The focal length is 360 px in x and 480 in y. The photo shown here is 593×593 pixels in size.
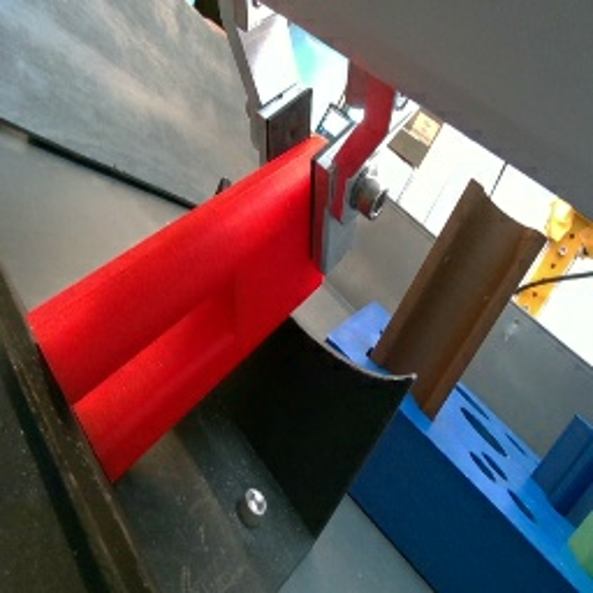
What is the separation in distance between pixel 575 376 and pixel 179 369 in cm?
54.0

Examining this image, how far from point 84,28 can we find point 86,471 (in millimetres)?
342

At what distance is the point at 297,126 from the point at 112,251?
6.04 inches

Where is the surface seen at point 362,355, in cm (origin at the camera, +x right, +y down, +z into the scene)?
(4.5, 2.8, 22.4)

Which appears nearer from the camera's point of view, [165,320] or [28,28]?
[165,320]

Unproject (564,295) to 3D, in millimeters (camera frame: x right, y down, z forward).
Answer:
(1569, -4, 2047)

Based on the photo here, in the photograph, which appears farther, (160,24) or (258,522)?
(160,24)

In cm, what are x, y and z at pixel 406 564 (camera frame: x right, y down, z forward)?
(6.4, 11.0, 19.6)

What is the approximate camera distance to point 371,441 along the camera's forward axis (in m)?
0.15

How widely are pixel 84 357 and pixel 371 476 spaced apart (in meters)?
0.16

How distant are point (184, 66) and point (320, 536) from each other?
410mm

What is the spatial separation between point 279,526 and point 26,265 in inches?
5.90

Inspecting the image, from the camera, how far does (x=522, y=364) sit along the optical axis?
1.612 ft

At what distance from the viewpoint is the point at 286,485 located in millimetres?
162

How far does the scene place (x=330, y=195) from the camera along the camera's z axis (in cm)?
12.6

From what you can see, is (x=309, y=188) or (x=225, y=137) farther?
(x=225, y=137)

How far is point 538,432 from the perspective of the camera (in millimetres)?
470

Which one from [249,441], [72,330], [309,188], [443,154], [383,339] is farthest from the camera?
[443,154]

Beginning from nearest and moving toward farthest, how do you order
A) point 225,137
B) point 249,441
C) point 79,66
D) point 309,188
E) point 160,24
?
1. point 309,188
2. point 249,441
3. point 79,66
4. point 160,24
5. point 225,137

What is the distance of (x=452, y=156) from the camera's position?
2.43 meters

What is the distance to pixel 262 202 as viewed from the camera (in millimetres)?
120

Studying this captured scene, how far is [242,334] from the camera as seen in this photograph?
13.2 cm

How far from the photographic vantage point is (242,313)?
0.13 metres
